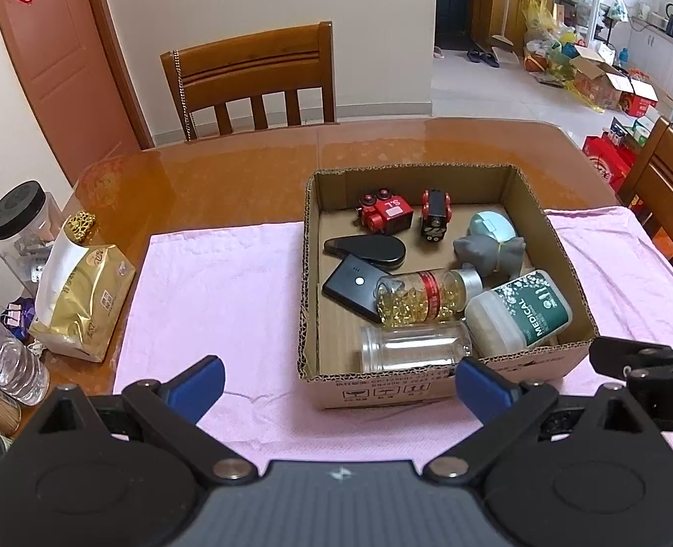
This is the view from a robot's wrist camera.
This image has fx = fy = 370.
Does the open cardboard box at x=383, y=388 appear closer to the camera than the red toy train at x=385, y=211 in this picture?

yes

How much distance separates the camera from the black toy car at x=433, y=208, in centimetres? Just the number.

37.4

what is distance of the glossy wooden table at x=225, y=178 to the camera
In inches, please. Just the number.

20.8

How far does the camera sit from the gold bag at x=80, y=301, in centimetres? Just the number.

33.0

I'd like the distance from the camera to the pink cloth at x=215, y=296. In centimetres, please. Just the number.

39.4

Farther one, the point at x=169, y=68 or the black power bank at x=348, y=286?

point at x=169, y=68

